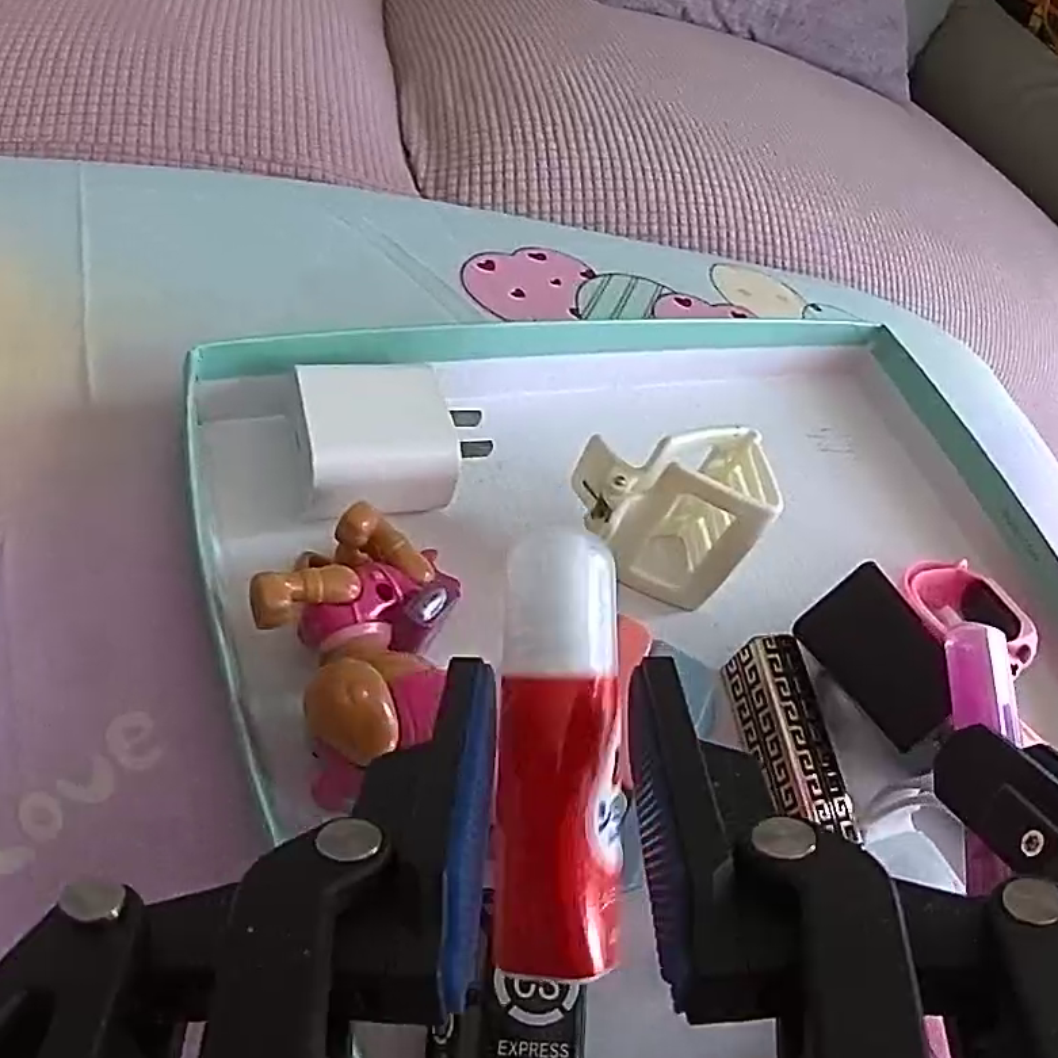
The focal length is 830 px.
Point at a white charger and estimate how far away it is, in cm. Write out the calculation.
Location: (378, 427)
Edge pixels: (298, 439), (459, 439)
Apparent span = 459 - 298 = 161 px
Actual span ≈ 4.4 cm
Depth = focal length * actual span / apparent span = 830 * 4.4 / 161 = 22.7 cm
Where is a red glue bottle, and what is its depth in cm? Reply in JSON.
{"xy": [558, 714], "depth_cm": 11.2}
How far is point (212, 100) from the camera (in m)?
0.37
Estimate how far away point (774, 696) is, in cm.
21.1
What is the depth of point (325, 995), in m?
0.06
